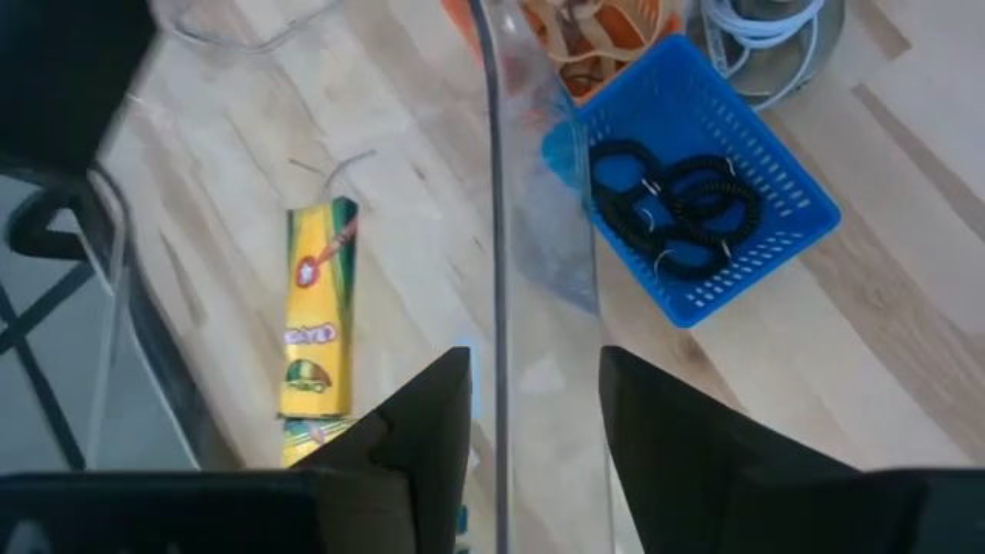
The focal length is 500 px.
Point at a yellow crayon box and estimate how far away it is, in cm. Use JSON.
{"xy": [317, 308], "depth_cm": 22.4}
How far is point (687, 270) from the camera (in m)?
0.352
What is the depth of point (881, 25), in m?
0.329
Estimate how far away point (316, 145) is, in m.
0.448
